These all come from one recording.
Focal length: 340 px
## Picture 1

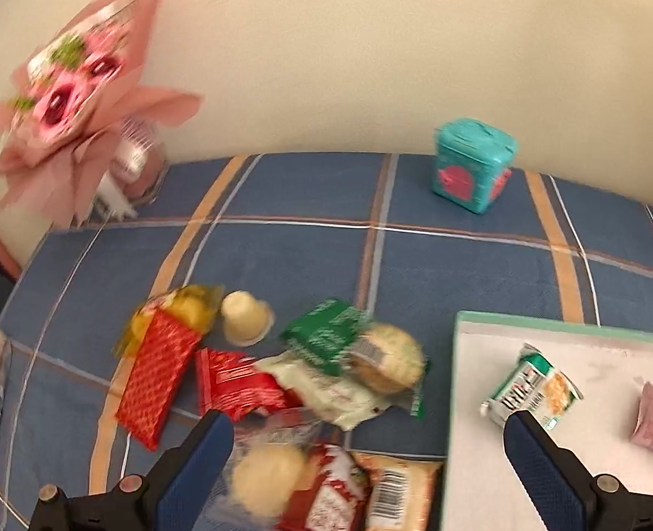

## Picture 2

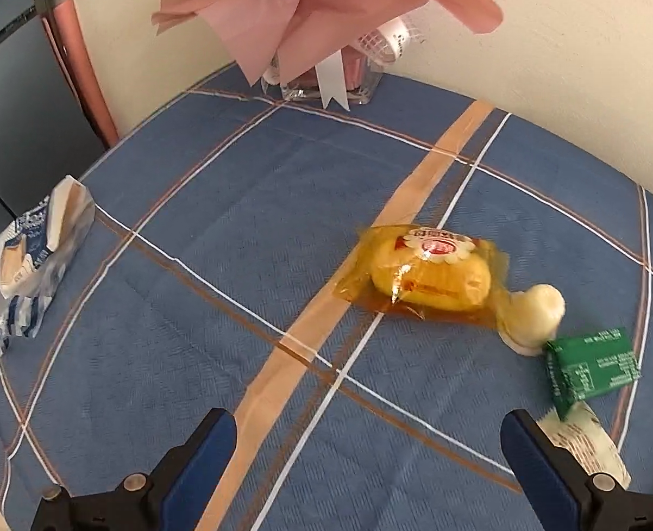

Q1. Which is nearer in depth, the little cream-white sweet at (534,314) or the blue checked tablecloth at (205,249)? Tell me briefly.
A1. Pretty sure it's the little cream-white sweet.

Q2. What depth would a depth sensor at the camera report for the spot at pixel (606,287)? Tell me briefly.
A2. The depth is 7.9 inches.

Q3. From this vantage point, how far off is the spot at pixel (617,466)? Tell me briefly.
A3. Maybe 4.6 inches.

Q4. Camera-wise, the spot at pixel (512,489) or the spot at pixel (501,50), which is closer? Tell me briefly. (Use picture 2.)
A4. The spot at pixel (512,489) is the nearer one.

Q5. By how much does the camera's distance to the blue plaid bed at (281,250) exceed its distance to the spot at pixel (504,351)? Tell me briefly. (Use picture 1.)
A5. Roughly 4.0 inches.

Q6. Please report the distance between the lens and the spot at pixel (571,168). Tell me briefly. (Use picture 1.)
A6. 15.9 inches.

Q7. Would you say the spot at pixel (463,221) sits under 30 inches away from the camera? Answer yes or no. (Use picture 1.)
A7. yes

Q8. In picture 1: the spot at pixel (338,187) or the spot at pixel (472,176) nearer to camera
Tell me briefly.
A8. The spot at pixel (472,176) is the nearer one.

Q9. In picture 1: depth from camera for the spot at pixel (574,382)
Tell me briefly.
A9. About 8.6 inches.

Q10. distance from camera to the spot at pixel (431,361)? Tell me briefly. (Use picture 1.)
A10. The depth is 10.1 inches.

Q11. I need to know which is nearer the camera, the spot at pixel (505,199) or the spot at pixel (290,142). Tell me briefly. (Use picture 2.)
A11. The spot at pixel (505,199) is nearer.

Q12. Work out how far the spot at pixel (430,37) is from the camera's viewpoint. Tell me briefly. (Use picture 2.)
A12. The spot at pixel (430,37) sits about 14.3 inches away.

